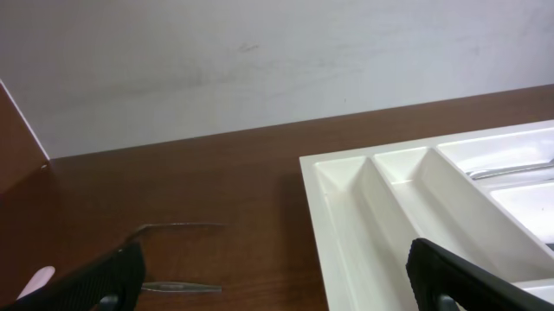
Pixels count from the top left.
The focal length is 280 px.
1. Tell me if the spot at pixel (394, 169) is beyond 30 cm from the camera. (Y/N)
Y
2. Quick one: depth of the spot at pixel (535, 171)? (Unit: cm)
The spot at pixel (535, 171) sits about 36.0 cm away.
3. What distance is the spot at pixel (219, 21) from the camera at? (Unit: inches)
It's 20.6 in away.
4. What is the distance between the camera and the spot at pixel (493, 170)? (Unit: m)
Looks like 0.374 m.
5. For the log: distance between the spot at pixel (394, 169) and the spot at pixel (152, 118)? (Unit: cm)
Straight line: 49.9 cm.
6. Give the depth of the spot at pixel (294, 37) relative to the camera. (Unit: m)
About 0.540 m from the camera.
